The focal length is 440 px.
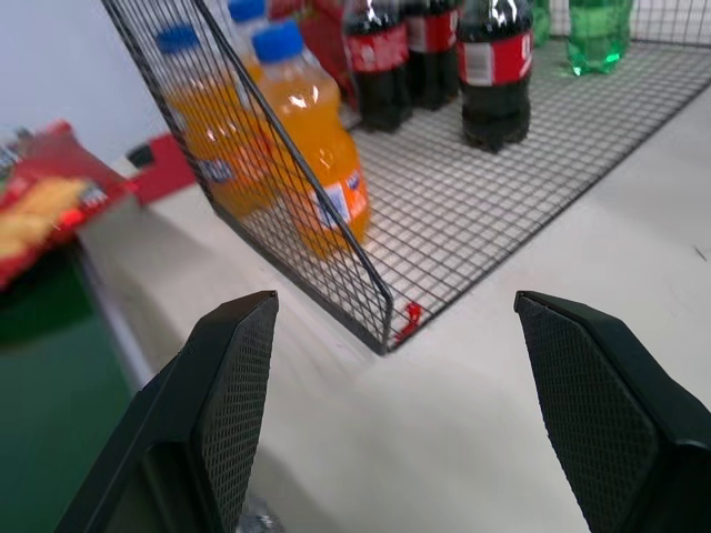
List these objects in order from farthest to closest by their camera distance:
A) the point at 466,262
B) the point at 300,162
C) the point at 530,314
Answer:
the point at 466,262
the point at 300,162
the point at 530,314

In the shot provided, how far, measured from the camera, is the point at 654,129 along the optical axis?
0.369m

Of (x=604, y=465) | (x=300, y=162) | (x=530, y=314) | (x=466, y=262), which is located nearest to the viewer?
(x=604, y=465)

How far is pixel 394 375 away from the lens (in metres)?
0.254

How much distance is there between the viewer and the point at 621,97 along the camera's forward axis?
42.0 centimetres

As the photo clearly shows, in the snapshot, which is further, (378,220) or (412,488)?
(378,220)

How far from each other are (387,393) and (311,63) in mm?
201

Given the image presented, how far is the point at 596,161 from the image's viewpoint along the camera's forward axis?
0.359 m

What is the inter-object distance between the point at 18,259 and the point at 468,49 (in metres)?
0.361

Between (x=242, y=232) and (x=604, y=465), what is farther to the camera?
(x=242, y=232)

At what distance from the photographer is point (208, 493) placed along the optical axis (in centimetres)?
6.2

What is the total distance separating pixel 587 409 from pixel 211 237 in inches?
14.79

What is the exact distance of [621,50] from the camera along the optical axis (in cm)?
44.2

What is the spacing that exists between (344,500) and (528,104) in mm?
344

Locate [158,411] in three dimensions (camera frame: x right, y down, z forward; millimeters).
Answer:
(-28, 20, 61)

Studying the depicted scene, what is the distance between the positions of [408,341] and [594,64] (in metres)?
0.378

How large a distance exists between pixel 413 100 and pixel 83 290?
14.37 inches

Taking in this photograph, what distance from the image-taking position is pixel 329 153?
285 mm

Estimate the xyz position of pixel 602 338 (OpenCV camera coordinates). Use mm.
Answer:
(41, 12, 73)

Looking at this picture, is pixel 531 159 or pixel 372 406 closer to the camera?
pixel 372 406

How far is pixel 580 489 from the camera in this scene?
7.7cm

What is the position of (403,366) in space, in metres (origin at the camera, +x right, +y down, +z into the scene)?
(0.028, 0.058, 0.257)

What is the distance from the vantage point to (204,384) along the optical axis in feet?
0.212
